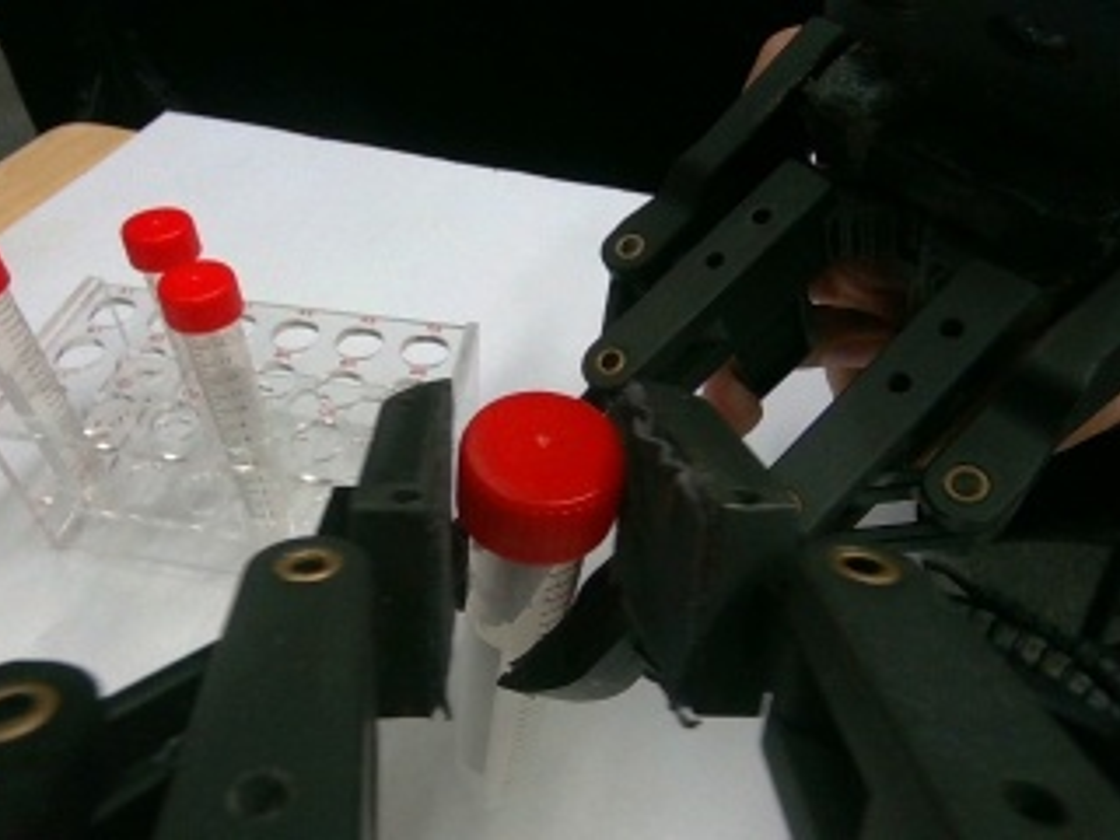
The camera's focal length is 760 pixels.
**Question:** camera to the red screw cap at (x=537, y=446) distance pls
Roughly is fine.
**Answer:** Roughly 9 centimetres.

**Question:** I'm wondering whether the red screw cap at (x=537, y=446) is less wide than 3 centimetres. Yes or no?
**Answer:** Yes.

